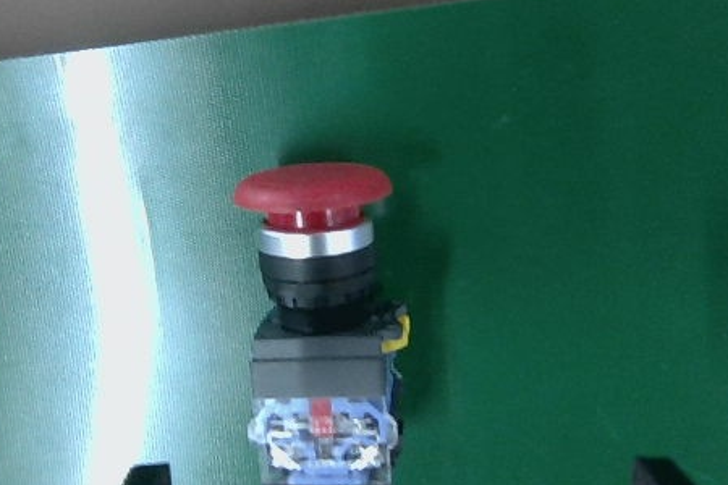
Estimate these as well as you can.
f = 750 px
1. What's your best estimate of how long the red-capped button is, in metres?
0.038m.
